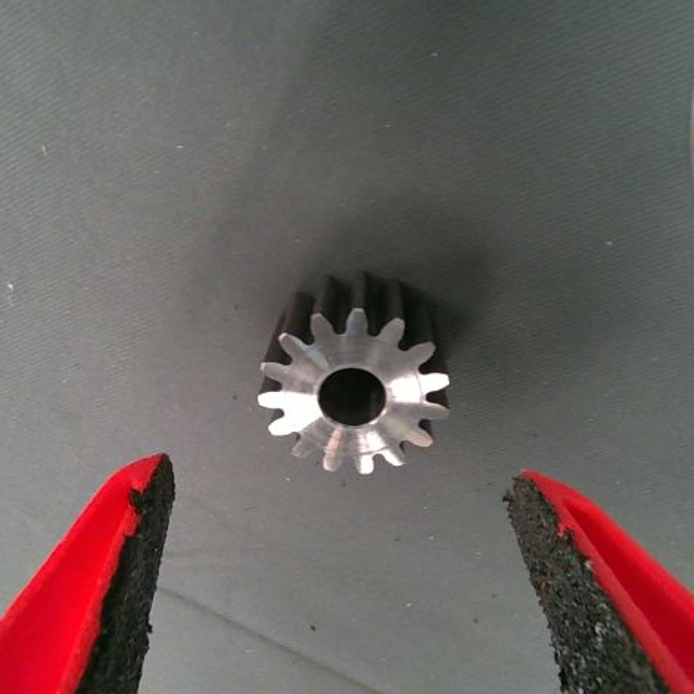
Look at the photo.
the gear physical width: 3.9 cm.
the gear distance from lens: 13.0 cm.
